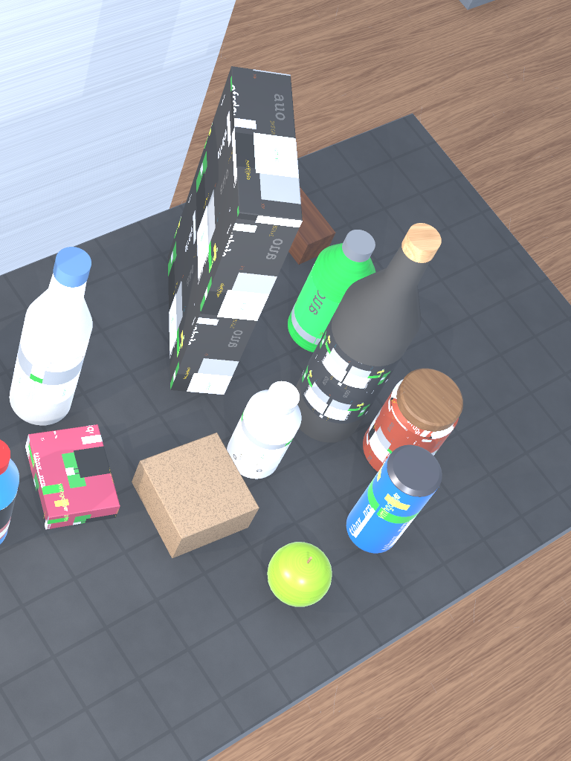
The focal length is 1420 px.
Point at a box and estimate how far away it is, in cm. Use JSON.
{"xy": [72, 476], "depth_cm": 131.7}
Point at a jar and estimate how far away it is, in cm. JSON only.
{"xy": [414, 415], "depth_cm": 134.6}
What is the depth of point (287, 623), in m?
1.328
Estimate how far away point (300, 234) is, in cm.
152.4
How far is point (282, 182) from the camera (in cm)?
121.3
